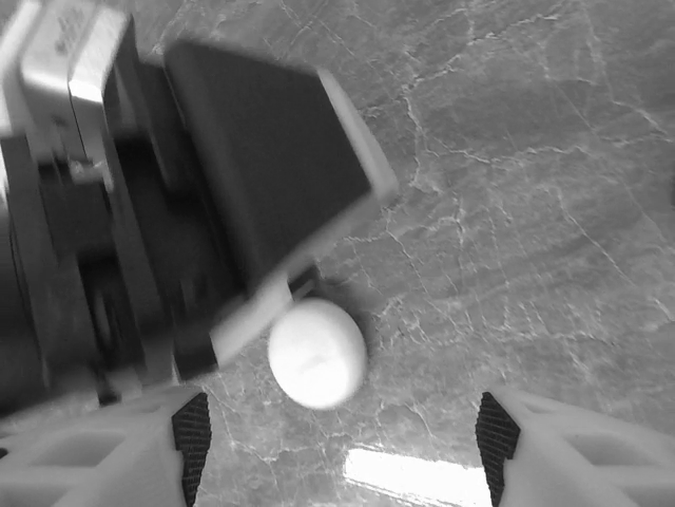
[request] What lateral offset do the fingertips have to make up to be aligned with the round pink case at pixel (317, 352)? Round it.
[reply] 1 centimetre to the left
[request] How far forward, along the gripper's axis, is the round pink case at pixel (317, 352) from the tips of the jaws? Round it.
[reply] ~8 centimetres
